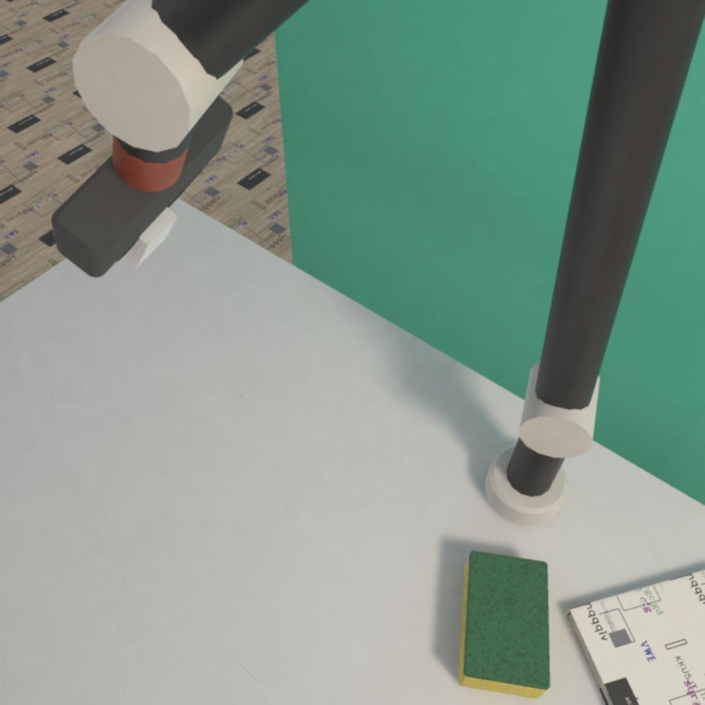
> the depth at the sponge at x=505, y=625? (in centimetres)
About 57.6 centimeters.
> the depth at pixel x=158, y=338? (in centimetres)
About 81.5 centimeters.
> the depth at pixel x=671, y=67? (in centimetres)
About 32.5 centimeters.
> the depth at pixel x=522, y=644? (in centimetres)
About 56.7 centimeters.
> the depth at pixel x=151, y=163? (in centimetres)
About 39.5 centimeters.
